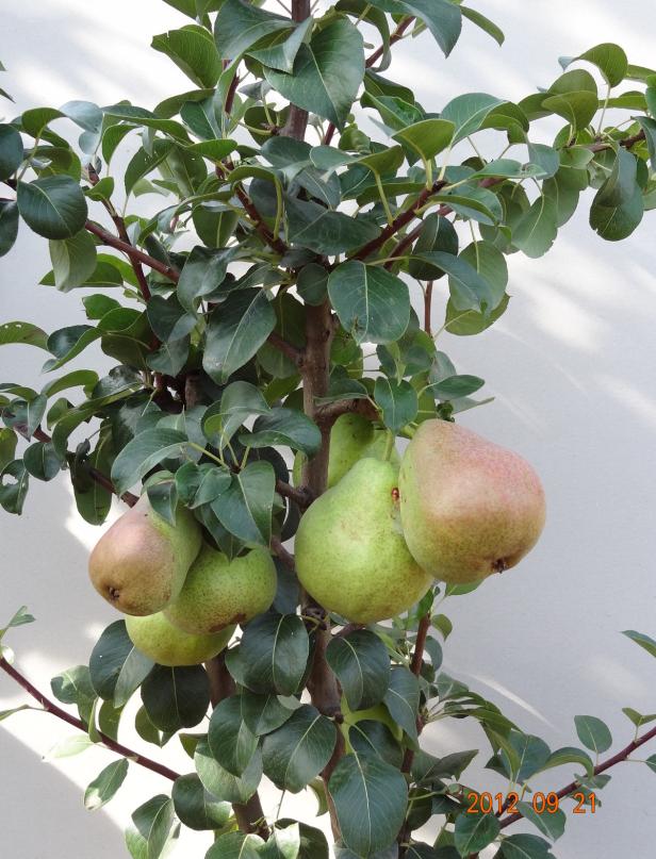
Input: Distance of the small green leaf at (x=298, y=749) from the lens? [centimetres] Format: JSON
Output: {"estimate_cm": 88.5}
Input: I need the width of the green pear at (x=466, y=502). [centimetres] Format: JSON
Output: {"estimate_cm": 7.9}
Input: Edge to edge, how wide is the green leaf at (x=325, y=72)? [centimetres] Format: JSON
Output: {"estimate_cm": 5.2}
